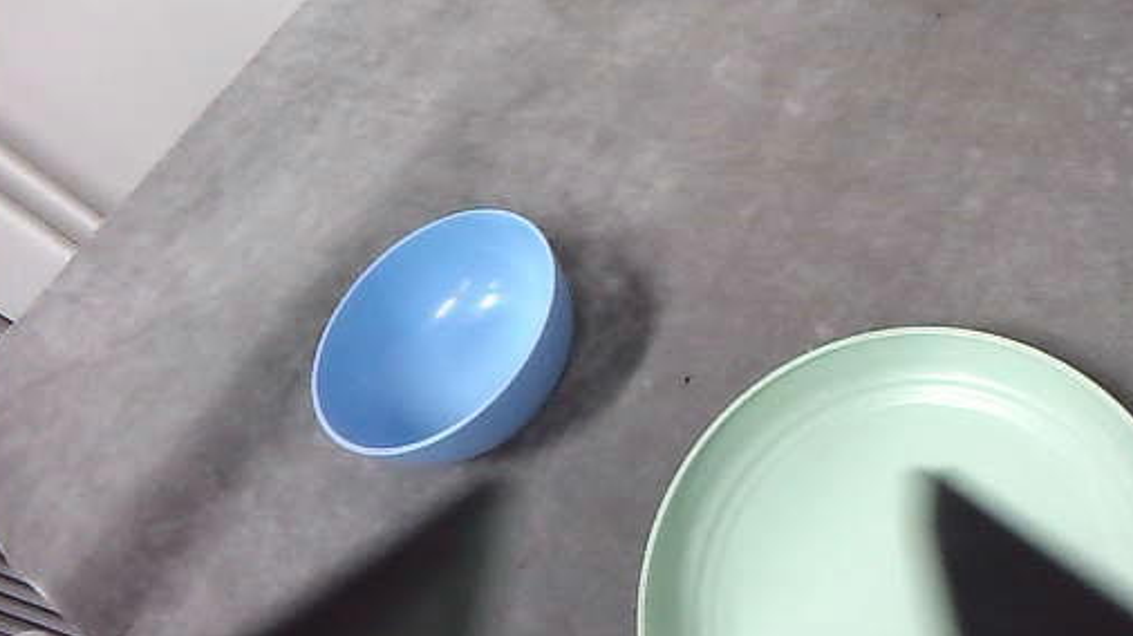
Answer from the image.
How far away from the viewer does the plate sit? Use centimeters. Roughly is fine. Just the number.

38

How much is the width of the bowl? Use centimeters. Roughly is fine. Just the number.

13

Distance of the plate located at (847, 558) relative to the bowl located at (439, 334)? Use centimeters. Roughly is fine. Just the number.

25

